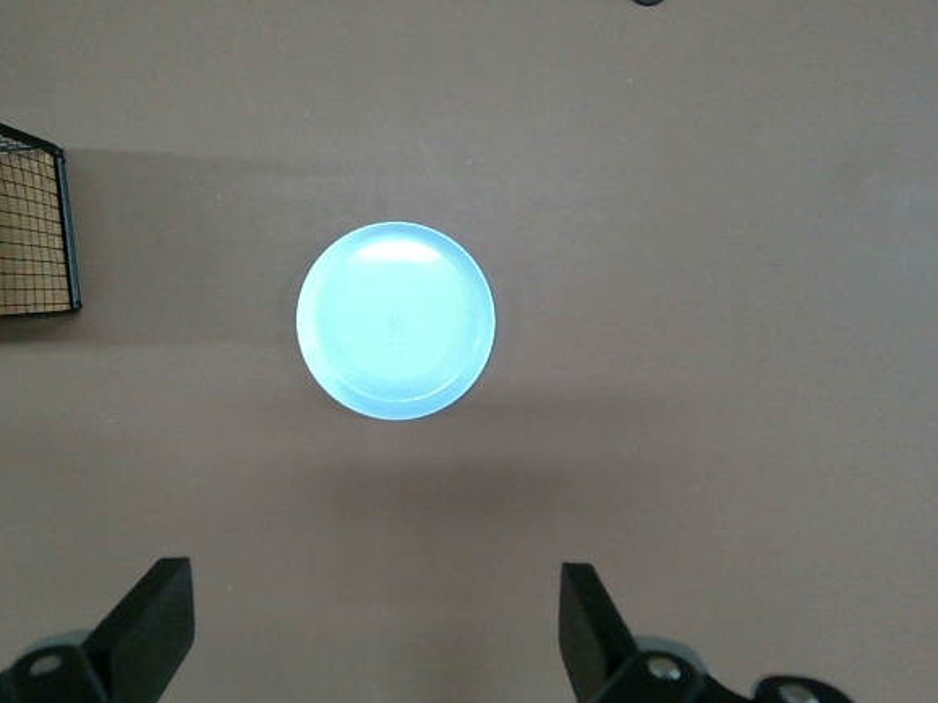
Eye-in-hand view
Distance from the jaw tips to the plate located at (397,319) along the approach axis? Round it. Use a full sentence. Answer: Projected onto the approach axis, the distance from the fingertips to the plate located at (397,319) comes to 0.44 meters.
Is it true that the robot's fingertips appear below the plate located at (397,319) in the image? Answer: Yes.
